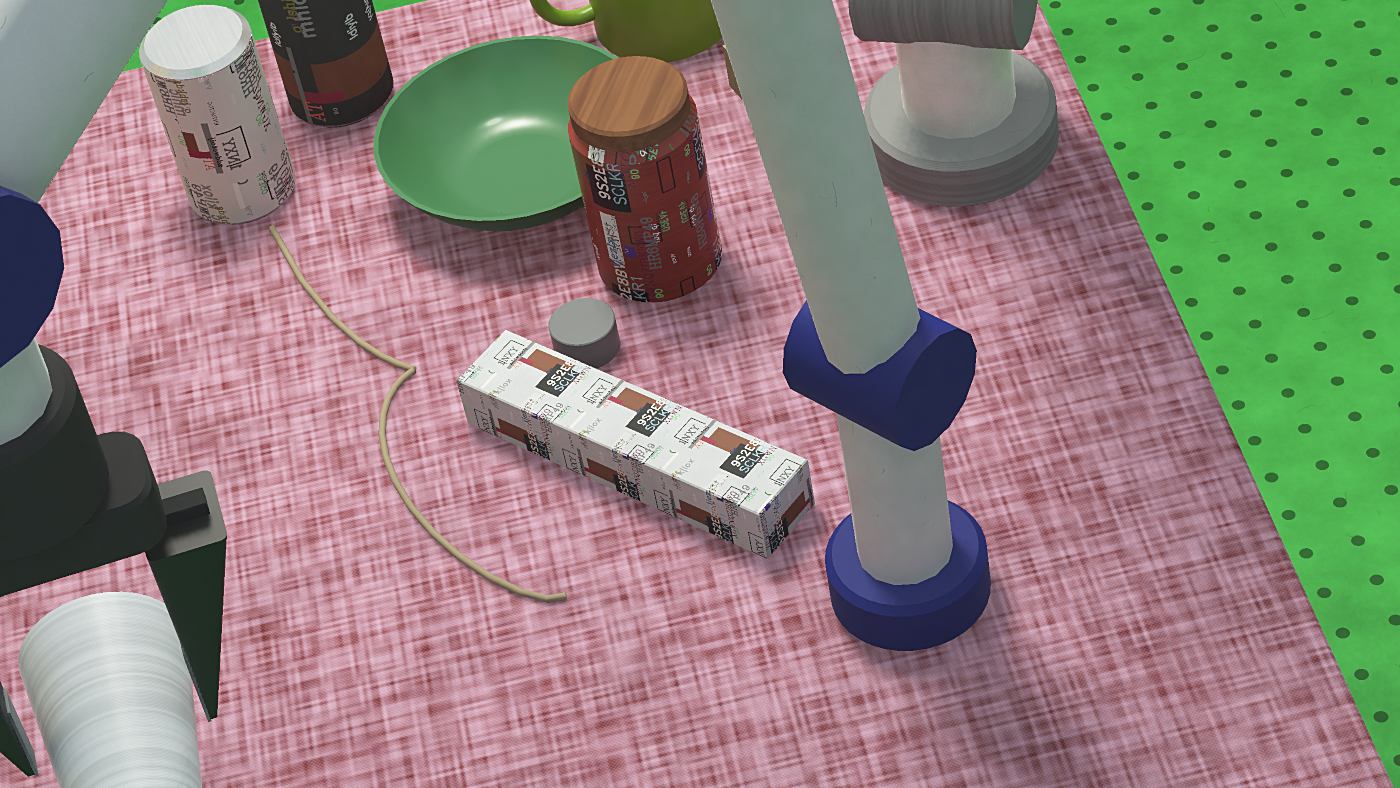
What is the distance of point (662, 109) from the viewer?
1700 millimetres

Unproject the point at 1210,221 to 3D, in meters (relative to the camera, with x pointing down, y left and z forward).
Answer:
(-0.163, -0.481, 2.959)

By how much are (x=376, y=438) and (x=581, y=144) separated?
0.654 feet

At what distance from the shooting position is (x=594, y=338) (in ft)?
5.715

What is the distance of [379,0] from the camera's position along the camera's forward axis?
132.59 inches

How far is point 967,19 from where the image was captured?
1715mm

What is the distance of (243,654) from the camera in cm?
164.4

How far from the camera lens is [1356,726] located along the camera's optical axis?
1515mm

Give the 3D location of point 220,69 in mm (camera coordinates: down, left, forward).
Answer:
(-186, 275, 1797)

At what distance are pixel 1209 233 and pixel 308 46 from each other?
4.213ft

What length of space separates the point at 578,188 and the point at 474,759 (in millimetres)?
417

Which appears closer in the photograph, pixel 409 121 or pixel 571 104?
pixel 571 104

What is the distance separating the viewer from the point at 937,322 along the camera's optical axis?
57.68 inches

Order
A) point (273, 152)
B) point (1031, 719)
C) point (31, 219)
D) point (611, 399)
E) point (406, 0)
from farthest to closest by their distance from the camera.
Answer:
1. point (406, 0)
2. point (273, 152)
3. point (611, 399)
4. point (1031, 719)
5. point (31, 219)

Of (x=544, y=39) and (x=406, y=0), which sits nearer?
(x=544, y=39)

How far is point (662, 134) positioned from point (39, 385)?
0.709 metres

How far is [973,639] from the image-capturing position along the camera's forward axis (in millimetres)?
1584

